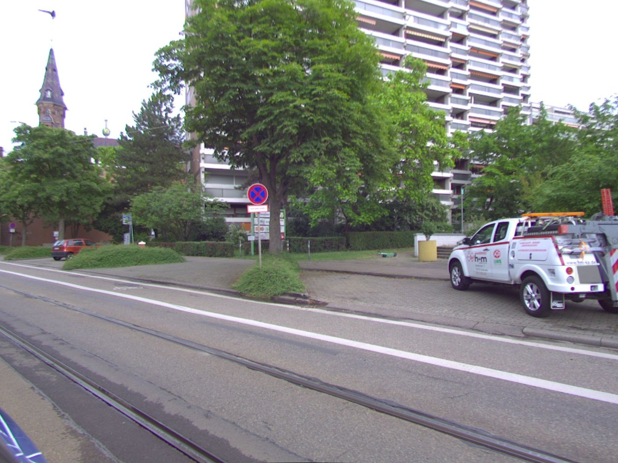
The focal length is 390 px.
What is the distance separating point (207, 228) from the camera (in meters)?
29.4

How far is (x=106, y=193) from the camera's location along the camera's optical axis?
33615mm

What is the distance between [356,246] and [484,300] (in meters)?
17.7

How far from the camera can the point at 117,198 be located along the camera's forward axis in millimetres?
34278

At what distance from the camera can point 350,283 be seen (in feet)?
40.4

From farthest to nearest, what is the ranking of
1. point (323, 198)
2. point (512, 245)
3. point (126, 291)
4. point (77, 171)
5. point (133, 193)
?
point (133, 193) > point (77, 171) > point (323, 198) > point (126, 291) > point (512, 245)

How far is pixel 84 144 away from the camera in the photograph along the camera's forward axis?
1256 inches

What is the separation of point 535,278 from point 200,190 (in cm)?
2601

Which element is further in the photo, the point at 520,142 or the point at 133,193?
the point at 520,142

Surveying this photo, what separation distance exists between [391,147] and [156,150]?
28.0 metres

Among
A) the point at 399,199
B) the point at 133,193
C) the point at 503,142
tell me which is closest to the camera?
the point at 399,199

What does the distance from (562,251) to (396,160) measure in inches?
327

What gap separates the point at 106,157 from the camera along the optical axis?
36.0 meters

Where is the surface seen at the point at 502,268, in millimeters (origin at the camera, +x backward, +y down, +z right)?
(-8172, 757, 4093)

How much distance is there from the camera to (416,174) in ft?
92.6

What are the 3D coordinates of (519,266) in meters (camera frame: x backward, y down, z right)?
(-7.53, 0.67, 4.11)

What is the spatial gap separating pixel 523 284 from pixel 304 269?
922 cm

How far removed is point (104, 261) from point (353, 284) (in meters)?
14.3

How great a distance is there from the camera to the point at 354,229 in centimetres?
3051

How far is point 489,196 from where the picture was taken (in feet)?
132

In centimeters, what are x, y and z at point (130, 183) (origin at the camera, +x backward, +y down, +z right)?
(-3395, -413, -1575)

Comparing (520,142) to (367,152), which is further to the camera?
(520,142)
